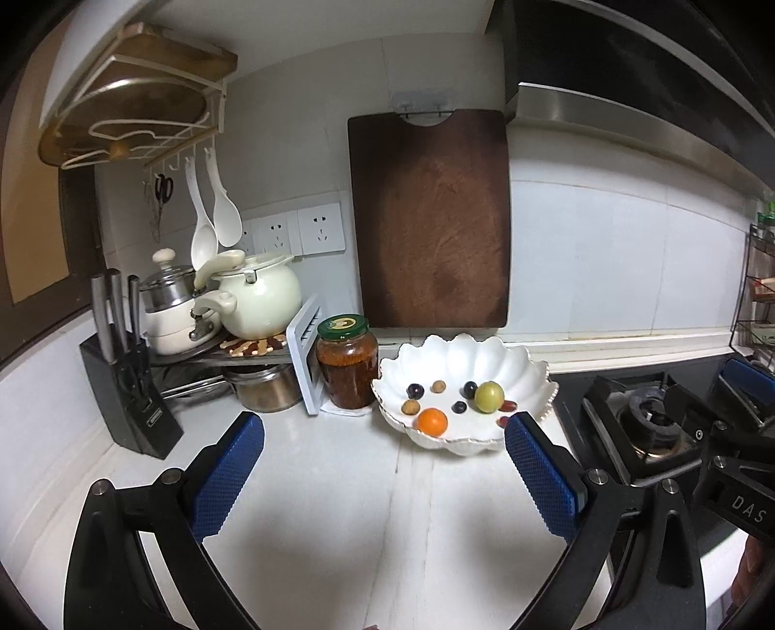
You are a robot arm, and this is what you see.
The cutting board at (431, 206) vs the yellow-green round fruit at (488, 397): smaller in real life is the yellow-green round fruit.
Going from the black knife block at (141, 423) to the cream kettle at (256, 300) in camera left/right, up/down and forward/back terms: 195 mm to the right, 197 mm up and 90 mm forward.
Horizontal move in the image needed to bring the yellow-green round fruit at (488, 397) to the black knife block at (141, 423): left.
